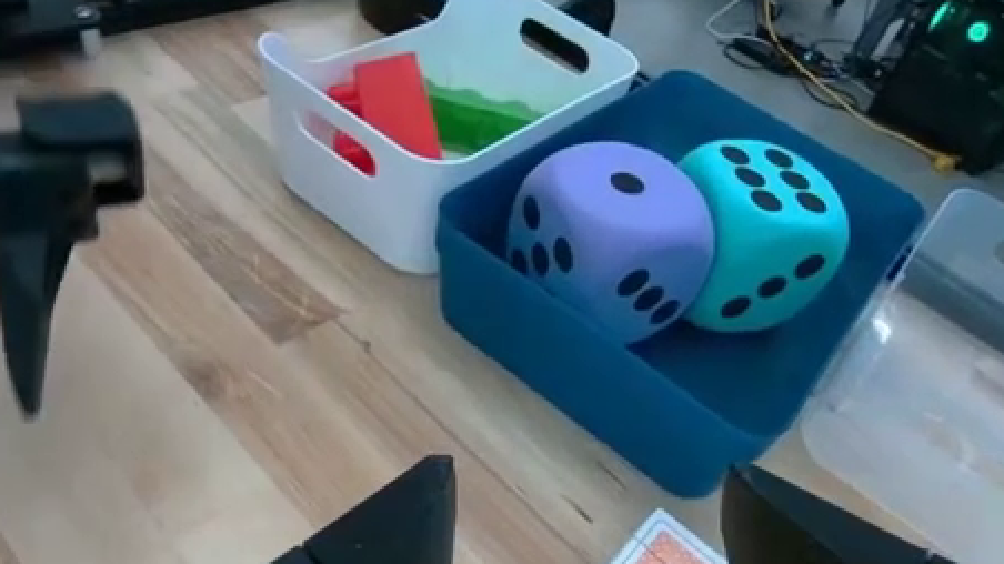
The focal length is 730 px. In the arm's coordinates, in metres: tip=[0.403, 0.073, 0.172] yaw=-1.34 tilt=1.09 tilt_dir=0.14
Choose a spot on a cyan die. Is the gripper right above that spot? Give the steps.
Cyan die: pixel (769, 203)
Where the gripper would land: below the image
Gap right in the image ≈ 0.132 m
Gap up in the image ≈ 0.242 m
Image right, in the arm's axes = (cos(yaw), sin(yaw)) = (cos(-1.34), sin(-1.34)) = (0.229, -0.973)
Image up, in the arm's axes = (-sin(yaw), cos(yaw)) = (0.973, 0.229)
Move = gap right · image right + gap up · image up = 0.132 · (0.229, -0.973) + 0.242 · (0.973, 0.229) = (0.266, -0.073) m
Target = tip + move = (0.403, 0.073) + (0.266, -0.073) = (0.669, 0.000) m
Distance to move = √(0.266² + (-0.073)²) = 0.276 m
Lined up (within 0.02 m)? 0.276 ≥ 0.02, so no
